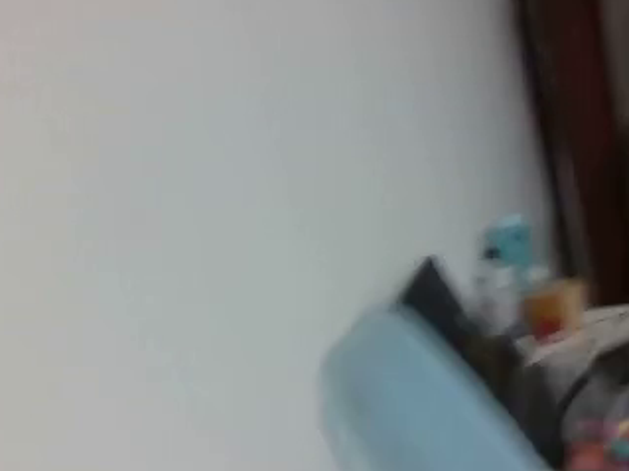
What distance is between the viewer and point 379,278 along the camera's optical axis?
3.794ft

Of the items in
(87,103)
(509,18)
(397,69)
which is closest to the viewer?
(87,103)

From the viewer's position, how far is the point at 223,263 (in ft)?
2.887

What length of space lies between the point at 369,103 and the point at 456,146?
0.268 meters

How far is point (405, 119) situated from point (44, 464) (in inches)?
28.54

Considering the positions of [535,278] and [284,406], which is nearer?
[284,406]

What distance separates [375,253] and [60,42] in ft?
1.651

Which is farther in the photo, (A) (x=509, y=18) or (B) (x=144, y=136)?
(A) (x=509, y=18)

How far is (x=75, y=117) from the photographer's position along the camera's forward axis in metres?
0.730

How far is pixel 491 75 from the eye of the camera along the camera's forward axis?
5.340ft

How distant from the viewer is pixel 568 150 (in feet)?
5.811

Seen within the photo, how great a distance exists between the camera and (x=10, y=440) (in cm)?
63.7

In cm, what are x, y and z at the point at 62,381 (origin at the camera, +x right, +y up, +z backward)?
(-14.6, -8.5, -68.2)

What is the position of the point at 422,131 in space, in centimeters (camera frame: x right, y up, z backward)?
(12.0, 11.6, -133.4)

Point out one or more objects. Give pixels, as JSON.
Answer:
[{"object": "plate", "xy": [444, 428]}]

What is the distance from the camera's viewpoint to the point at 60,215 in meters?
0.702

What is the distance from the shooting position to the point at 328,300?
1.043 m

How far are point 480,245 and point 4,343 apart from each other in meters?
0.918
